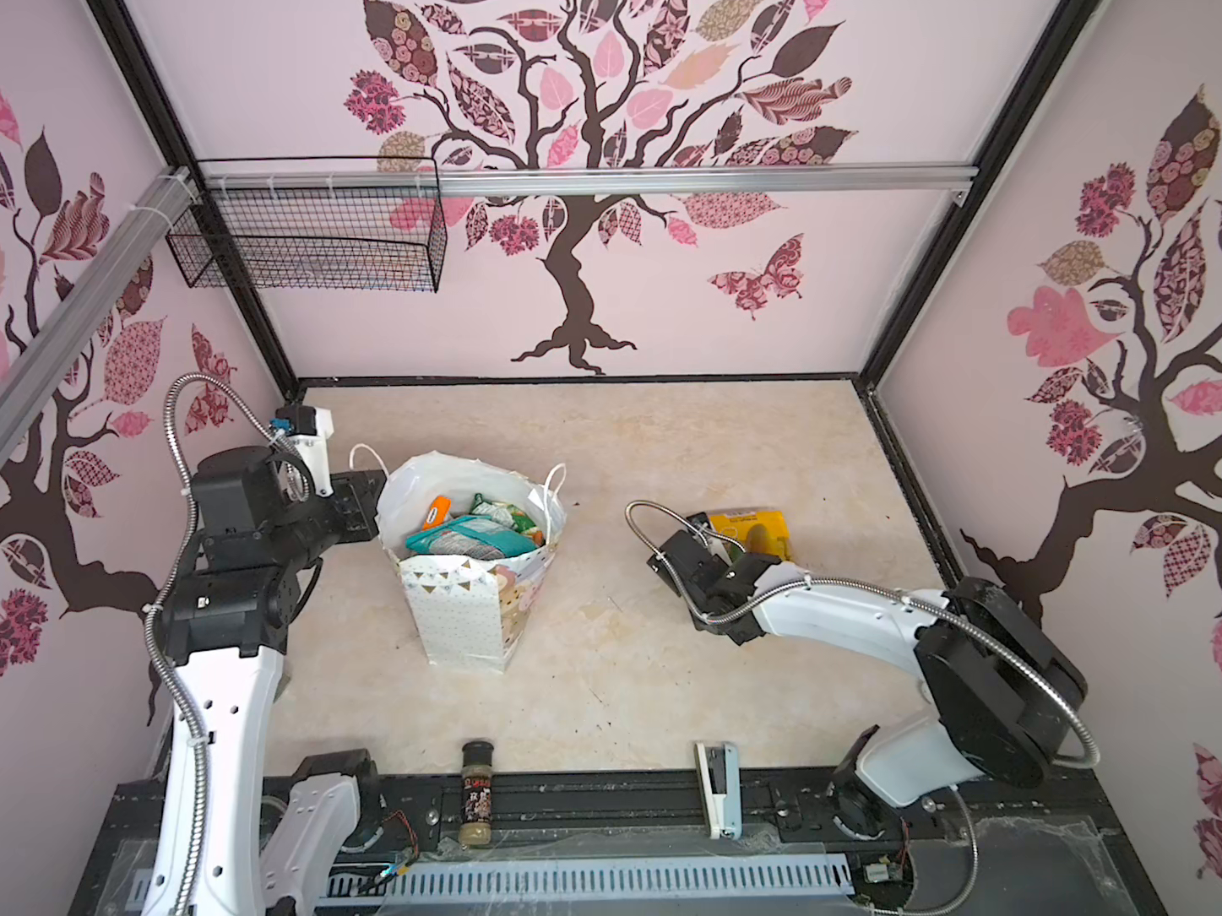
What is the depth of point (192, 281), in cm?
88.1
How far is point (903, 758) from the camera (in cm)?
58.2
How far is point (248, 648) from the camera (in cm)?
44.2
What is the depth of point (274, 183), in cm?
92.1
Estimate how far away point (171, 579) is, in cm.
48.9
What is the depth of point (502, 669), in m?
0.861
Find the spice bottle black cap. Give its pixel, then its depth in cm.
(477, 783), 74.9 cm
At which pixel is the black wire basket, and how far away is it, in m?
(261, 238), 1.228 m
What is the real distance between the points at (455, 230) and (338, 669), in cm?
70.8
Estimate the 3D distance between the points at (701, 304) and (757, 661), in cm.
64.2
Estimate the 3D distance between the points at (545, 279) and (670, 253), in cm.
22.7
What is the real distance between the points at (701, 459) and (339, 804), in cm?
77.2
